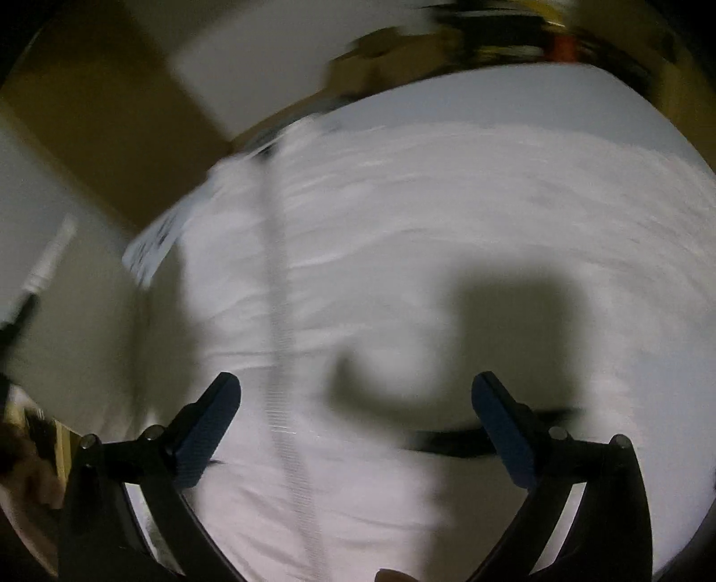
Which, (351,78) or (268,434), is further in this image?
(351,78)

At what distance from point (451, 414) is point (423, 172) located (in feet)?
0.676

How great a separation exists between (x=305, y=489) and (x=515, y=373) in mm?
157

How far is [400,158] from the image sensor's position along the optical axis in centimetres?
25.0

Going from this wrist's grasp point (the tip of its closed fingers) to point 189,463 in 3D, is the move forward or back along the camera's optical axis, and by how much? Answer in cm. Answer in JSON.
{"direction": "back", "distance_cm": 7.1}

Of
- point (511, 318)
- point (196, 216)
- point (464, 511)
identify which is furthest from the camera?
point (196, 216)

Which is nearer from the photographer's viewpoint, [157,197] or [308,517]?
[308,517]

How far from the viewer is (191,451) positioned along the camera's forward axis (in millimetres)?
61

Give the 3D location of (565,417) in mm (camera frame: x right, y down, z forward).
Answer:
(127, 75, 120)

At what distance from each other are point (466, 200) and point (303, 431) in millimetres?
219

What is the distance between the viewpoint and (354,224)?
0.787 feet

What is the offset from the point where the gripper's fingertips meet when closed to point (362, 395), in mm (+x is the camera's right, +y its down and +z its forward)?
(1, 30, 44)

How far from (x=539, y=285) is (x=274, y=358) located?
0.684 ft

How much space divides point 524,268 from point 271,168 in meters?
0.333

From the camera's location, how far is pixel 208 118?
125.1 cm

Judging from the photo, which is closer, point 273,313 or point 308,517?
point 308,517

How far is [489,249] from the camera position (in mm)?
185

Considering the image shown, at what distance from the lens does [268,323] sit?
0.233 metres

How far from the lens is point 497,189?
0.201m

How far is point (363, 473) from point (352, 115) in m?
0.452

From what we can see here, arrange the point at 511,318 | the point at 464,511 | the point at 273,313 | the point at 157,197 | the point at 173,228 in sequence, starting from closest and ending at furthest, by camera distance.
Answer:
the point at 464,511 < the point at 511,318 < the point at 273,313 < the point at 173,228 < the point at 157,197

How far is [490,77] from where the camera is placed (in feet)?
1.046

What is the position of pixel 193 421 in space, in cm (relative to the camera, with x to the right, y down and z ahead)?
(-5.2, 4.0, 6.8)

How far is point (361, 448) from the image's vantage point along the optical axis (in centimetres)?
15.7

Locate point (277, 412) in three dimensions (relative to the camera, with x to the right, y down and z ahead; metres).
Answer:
(-0.058, 0.085, 0.179)

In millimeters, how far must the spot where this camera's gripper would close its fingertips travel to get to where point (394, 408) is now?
53

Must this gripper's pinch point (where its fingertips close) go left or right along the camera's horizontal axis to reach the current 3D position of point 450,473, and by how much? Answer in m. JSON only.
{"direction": "right", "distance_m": 0.053}
